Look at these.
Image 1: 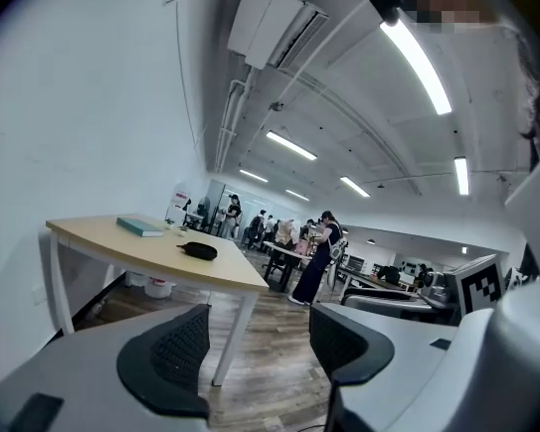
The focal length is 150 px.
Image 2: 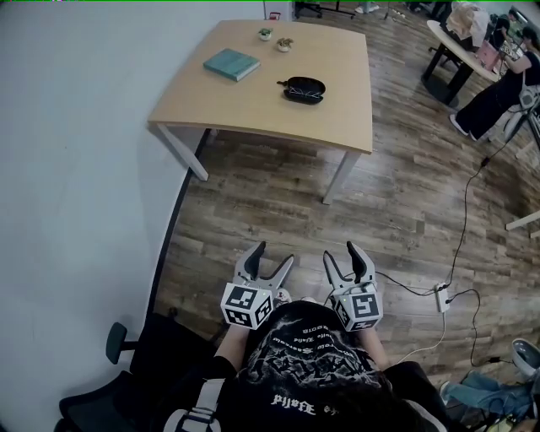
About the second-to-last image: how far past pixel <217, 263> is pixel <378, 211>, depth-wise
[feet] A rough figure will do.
14 feet.
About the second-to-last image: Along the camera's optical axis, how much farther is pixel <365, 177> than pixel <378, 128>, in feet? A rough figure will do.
7 feet.
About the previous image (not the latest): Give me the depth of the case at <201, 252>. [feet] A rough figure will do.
2 feet.
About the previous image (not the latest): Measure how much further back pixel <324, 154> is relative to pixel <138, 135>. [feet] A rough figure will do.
12 feet.
